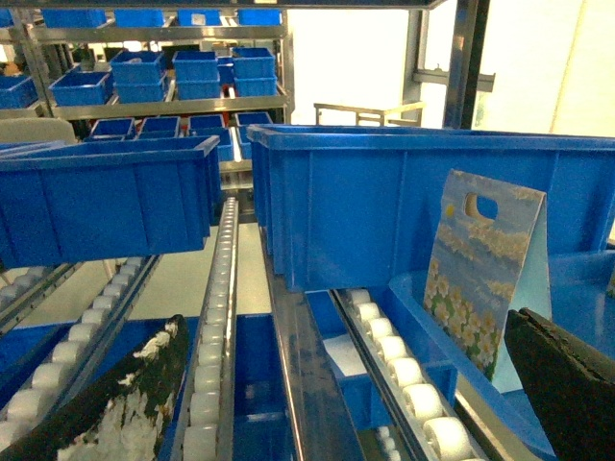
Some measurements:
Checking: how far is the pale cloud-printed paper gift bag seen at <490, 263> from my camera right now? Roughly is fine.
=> 290 millimeters
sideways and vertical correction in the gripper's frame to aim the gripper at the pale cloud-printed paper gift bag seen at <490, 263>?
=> Right by 124 millimeters, down by 94 millimeters
